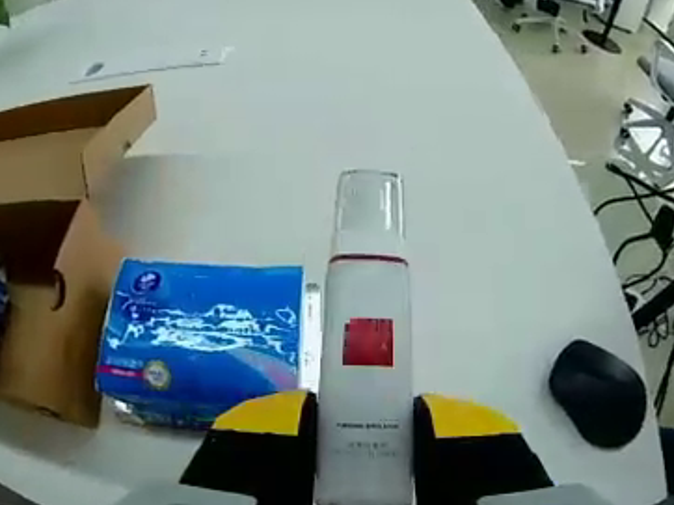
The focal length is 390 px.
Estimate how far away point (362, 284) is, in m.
0.111
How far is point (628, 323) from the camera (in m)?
0.293
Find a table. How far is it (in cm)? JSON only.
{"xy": [321, 64], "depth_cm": 52.3}
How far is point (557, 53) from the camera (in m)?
2.254
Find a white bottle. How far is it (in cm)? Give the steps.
Position in the image: (367, 334)
Opposite edges: (323, 343), (410, 343)
Apparent span = 410 - 323 = 87 px
True span ≈ 2.4 cm
Depth = focal length * true span / apparent span = 390 * 2.4 / 87 = 10.8 cm
